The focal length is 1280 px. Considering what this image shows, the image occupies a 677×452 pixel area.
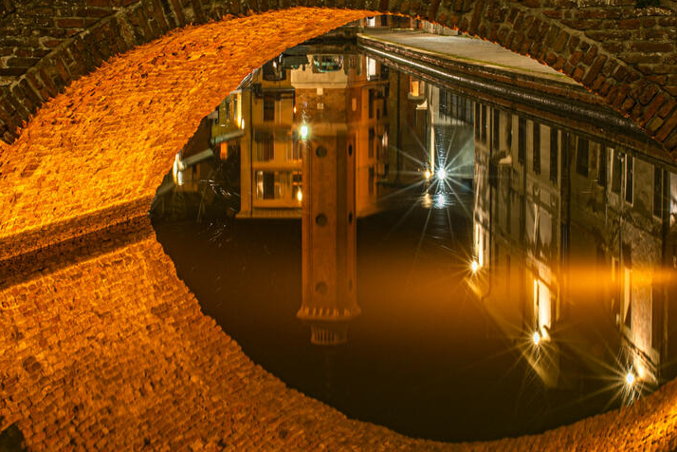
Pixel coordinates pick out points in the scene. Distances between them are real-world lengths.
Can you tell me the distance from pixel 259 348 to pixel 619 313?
2.79m

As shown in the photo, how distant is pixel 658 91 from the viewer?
8.52 m

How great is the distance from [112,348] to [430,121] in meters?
16.6

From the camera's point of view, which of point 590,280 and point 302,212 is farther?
point 302,212

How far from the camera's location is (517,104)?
24606 millimetres

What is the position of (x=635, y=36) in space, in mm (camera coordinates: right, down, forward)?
(2028, -1288, 8619)

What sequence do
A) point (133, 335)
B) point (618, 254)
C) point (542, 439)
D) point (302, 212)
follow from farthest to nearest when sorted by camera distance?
point (302, 212) > point (618, 254) > point (133, 335) > point (542, 439)

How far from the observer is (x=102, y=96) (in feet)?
37.4

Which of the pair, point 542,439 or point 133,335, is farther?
point 133,335

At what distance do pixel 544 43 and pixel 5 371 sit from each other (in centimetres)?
435

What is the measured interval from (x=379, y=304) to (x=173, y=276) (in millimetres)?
2306

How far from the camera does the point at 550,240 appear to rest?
13281 mm

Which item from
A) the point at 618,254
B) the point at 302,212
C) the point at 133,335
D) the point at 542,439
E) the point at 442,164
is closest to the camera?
the point at 542,439

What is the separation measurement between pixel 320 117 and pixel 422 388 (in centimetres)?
1821

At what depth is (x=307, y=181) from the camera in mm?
17665

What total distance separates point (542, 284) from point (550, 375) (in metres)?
2.94

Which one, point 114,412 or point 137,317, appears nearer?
point 114,412

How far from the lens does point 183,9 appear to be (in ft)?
32.9

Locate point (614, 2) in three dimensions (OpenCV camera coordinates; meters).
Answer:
(1.90, -1.53, 8.69)

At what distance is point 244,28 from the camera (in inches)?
455

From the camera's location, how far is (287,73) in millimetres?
39327

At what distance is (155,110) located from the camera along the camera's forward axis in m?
13.2

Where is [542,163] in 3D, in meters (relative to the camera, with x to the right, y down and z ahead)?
(2.89, -0.88, 18.02)
